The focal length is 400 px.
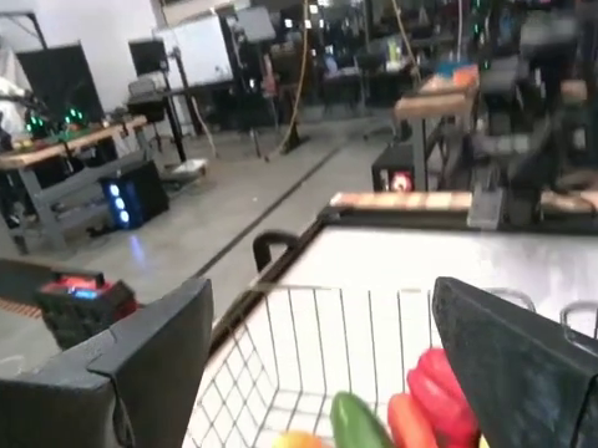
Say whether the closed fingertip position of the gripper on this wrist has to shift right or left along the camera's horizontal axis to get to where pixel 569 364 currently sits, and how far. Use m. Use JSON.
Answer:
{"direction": "right", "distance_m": 0.035}

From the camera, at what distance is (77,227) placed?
338.0cm

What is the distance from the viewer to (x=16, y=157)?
2.762m

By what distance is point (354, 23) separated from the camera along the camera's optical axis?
12.428ft

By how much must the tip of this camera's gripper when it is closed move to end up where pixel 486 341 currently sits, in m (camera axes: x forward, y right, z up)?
(-0.026, 0.032, -0.004)

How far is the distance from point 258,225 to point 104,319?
56.74 inches

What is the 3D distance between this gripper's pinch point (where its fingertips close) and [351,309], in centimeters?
50.3

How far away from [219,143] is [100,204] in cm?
241.1

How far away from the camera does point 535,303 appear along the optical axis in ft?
1.772

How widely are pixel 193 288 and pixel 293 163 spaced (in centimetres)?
422.8

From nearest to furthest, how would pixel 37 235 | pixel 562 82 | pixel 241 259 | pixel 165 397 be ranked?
pixel 165 397 → pixel 562 82 → pixel 241 259 → pixel 37 235

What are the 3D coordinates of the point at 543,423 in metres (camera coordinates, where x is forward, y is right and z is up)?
(0.068, 0.041, -0.034)

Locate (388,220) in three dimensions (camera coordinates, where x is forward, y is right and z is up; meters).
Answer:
(0.796, 0.173, 0.006)

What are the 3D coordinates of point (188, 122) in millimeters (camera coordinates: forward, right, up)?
(5398, -1491, 1368)

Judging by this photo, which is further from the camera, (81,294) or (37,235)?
(37,235)

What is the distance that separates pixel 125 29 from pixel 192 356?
543.1 cm

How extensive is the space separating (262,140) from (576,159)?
4765 millimetres

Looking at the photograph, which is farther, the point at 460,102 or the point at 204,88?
the point at 204,88

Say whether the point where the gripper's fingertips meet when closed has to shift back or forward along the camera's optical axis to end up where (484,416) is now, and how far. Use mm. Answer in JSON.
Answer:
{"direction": "back", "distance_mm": 25}

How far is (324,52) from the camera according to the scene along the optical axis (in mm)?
3833

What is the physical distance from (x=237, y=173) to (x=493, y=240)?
12.383 feet

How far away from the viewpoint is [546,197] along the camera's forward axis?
726mm

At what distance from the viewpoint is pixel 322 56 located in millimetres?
3815

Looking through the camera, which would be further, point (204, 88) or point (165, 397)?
point (204, 88)

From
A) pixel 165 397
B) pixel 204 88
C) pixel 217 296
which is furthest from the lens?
pixel 204 88

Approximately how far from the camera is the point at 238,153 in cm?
505.9

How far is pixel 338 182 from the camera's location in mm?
3518
